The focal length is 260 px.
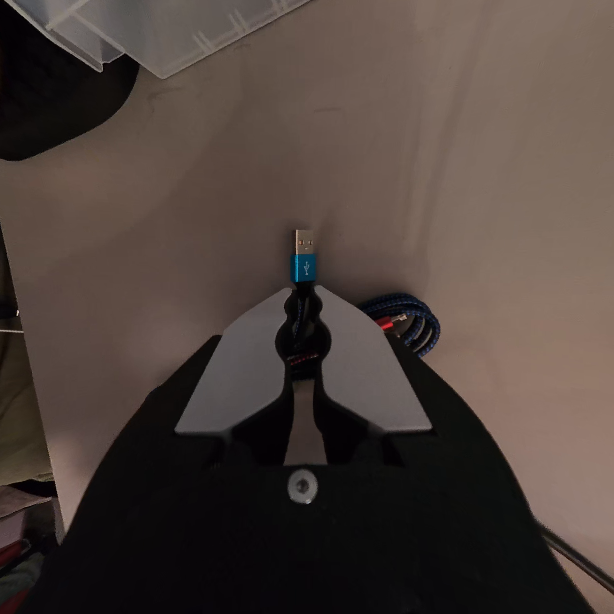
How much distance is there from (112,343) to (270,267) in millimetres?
146

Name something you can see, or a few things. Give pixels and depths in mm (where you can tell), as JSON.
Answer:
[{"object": "grey worktop", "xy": [465, 166], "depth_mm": 119}, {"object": "blue braided USB cable", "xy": [415, 318]}]

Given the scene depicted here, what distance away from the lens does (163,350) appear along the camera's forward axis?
0.18m

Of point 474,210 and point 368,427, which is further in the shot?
point 474,210

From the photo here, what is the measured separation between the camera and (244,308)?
0.16 m

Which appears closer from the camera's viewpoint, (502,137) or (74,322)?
(502,137)

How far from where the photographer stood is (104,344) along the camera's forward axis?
0.20 metres

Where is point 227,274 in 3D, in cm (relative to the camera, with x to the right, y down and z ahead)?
(-5.1, -2.0, 16.3)

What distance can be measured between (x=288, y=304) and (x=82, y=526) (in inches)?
3.42

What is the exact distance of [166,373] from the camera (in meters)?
0.18

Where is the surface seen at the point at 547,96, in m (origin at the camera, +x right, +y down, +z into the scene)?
(0.101, -0.088, 0.108)

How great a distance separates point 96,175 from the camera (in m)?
0.19

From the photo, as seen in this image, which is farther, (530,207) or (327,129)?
(327,129)

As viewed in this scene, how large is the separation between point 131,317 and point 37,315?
0.11 metres

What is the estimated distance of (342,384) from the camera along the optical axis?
76 mm

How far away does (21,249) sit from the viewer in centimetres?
22.4

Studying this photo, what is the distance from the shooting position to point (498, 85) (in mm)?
113

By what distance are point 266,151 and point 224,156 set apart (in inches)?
1.13
